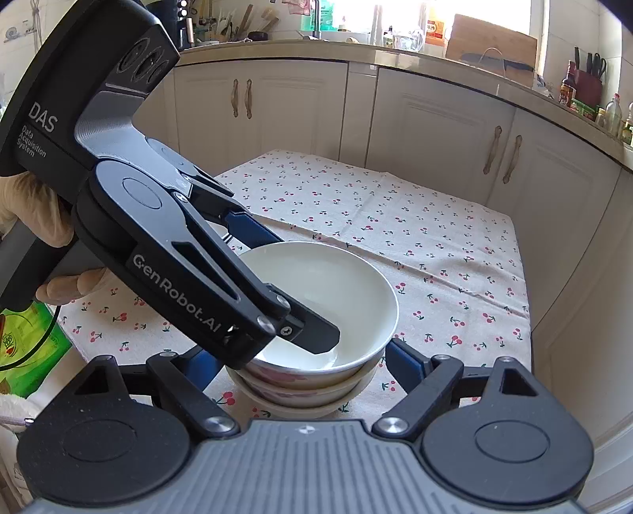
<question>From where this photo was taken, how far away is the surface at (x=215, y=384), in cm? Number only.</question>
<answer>21.3</answer>
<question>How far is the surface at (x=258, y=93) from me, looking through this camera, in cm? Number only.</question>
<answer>82.3</answer>
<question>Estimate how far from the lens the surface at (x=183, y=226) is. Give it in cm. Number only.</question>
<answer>9.2</answer>
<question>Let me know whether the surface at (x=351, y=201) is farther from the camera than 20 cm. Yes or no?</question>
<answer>Yes</answer>
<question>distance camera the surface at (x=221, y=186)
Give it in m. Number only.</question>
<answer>0.196</answer>
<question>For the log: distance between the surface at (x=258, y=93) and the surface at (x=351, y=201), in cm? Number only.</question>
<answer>62.7</answer>
